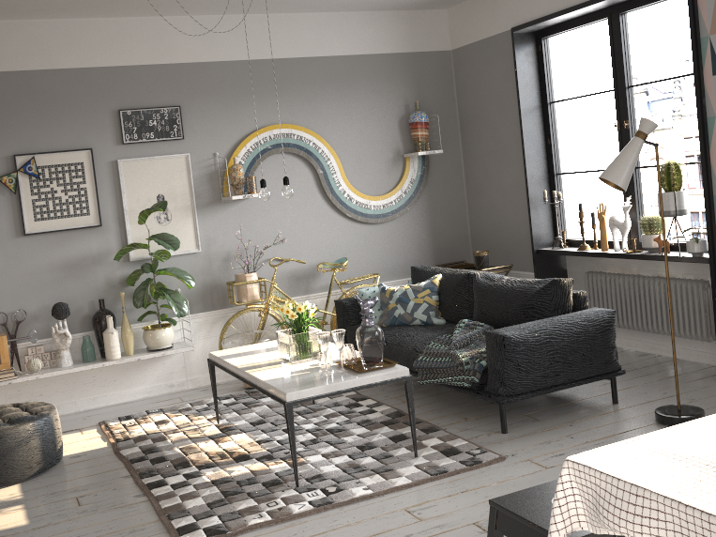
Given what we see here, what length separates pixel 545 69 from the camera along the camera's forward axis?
6847 mm

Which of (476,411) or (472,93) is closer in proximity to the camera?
(476,411)

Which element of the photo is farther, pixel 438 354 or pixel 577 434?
pixel 438 354

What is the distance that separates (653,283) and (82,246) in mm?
4280

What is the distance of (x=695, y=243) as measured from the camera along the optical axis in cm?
547

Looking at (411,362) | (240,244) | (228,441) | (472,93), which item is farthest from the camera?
(472,93)

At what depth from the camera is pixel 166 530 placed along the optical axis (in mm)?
3924

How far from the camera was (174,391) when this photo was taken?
6658 mm

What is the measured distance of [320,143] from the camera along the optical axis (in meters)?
7.10

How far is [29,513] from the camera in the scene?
170 inches

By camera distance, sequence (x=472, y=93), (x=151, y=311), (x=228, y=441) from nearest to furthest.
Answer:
(x=228, y=441), (x=151, y=311), (x=472, y=93)

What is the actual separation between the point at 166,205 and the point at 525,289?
2701mm

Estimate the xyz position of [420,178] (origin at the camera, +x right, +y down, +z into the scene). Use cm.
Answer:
(57, -82, 754)

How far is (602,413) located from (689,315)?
4.41 ft

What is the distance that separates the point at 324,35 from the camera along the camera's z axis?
710 centimetres

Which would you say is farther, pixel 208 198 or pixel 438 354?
pixel 208 198

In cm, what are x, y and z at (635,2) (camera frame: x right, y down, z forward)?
(196, -188, 589)

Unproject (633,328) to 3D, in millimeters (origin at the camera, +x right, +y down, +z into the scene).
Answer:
(2079, 445, 6415)

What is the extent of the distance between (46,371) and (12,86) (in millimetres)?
2128

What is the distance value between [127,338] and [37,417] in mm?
1403

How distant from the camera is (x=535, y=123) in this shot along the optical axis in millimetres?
6905

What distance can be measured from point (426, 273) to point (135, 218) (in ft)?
7.64

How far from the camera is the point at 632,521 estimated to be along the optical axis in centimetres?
193
